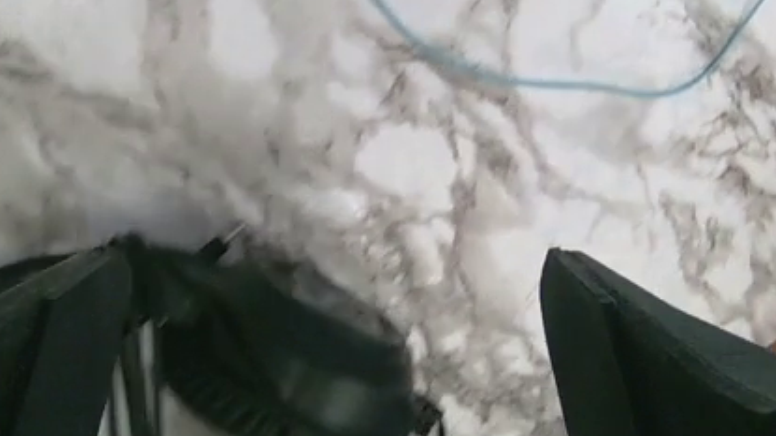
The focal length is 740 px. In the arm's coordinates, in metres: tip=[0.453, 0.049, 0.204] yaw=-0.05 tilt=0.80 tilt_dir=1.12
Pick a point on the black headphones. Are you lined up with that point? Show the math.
Black headphones: pixel (296, 369)
Spot straight below the gripper: (188, 156)
Offset right in the picture ≈ 0.019 m
Offset up in the picture ≈ -0.063 m
Picture right, in the arm's axes = (cos(yaw), sin(yaw)) = (cos(-0.05), sin(-0.05)) = (0.999, -0.050)
Picture up, in the arm's axes = (-sin(yaw), cos(yaw)) = (0.050, 0.999)
Move = offset right · picture right + offset up · picture up = 0.019 · (0.999, -0.050) + (-0.063) · (0.050, 0.999) = (0.016, -0.064) m
Target = tip + move = (0.453, 0.049) + (0.016, -0.064) = (0.469, -0.015) m
Distance to move = √(0.016² + (-0.064)²) = 0.066 m
Lined up (within 0.02 m)? 0.066 ≥ 0.02, so no
